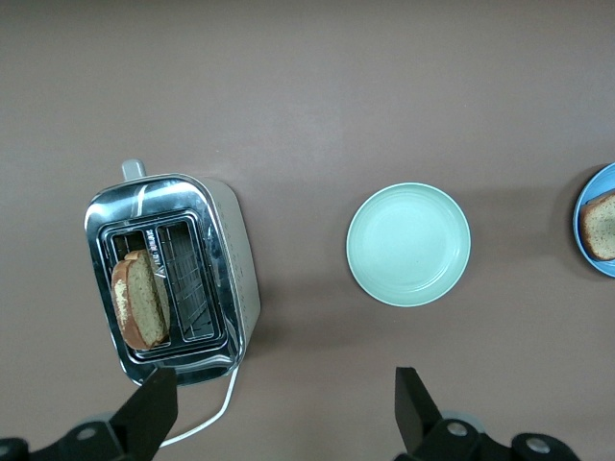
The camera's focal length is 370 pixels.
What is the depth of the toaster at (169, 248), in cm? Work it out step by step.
Real span ≈ 24.3 cm
Edge pixels: (154, 176), (198, 381)
Span in the image = √((198 - 154)² + (381 - 176)²) = 210 px
Depth = focal length · real span / span in the image = 370 · 24.3 / 210 = 42.8 cm
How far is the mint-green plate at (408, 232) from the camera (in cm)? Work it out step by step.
Real span ≈ 19.9 cm
Edge pixels: (408, 182), (408, 305)
Span in the image = 305 - 182 = 123 px
Depth = focal length · real span / span in the image = 370 · 19.9 / 123 = 59.9 cm
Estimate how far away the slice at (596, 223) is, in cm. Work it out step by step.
Real span ≈ 10.0 cm
Edge pixels: (596, 198), (596, 259)
Span in the image = 259 - 198 = 61 px
Depth = focal length · real span / span in the image = 370 · 10.0 / 61 = 60.7 cm
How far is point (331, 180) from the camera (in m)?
0.598
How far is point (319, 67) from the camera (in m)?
0.579
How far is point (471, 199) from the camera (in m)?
0.607
